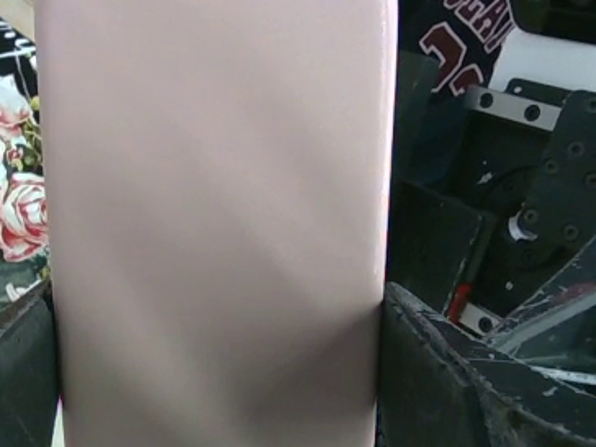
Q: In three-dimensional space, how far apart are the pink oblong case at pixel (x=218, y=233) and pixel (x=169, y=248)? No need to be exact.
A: Approx. 1 centimetre.
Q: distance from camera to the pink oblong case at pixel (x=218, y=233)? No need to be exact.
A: Approx. 12 centimetres.
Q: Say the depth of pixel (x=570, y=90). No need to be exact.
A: Approx. 24 centimetres.
